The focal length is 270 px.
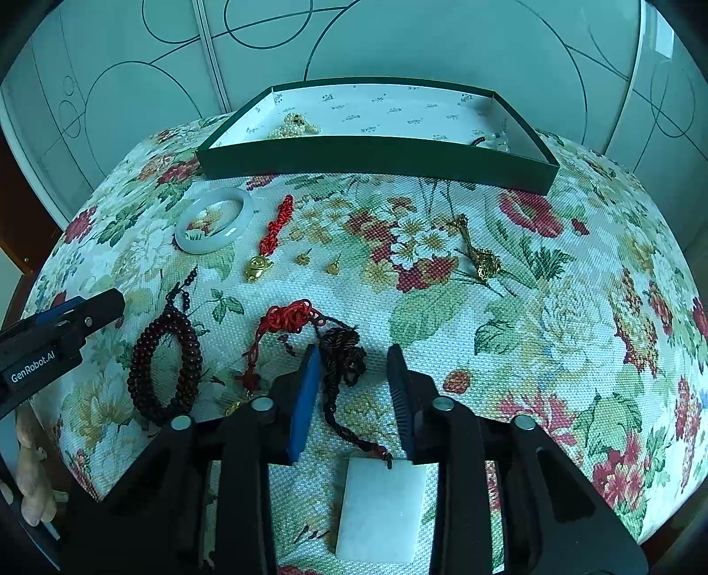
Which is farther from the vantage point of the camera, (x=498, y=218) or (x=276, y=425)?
(x=498, y=218)

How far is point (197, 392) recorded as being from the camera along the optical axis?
12.2 centimetres

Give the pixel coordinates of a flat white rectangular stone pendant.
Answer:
(383, 509)

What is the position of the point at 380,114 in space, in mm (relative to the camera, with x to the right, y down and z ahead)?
(32, -211, 289)

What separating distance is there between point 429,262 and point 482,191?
9.7cm

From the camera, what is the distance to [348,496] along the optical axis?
0.092m

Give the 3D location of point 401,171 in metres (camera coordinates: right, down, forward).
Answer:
(0.039, -0.094, 0.210)

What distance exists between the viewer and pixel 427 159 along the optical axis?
0.639 ft

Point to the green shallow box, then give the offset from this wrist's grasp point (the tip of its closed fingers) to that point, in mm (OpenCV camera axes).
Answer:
(376, 162), offset (17, -136, 76)

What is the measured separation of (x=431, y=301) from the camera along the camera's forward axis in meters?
0.147

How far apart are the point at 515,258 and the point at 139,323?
0.872ft

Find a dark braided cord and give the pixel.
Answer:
[343, 354]

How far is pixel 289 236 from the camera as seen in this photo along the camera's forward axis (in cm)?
18.1

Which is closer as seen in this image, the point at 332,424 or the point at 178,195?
the point at 332,424

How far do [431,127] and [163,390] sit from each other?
0.347 metres

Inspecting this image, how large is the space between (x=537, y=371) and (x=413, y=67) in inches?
16.40

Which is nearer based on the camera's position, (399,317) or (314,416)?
(314,416)

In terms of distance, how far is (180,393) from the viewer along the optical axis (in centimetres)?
11.5

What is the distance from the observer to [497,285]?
150mm

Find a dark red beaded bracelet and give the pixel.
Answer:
(166, 363)

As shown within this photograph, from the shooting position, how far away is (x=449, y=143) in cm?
17.7

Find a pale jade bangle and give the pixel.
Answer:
(216, 220)
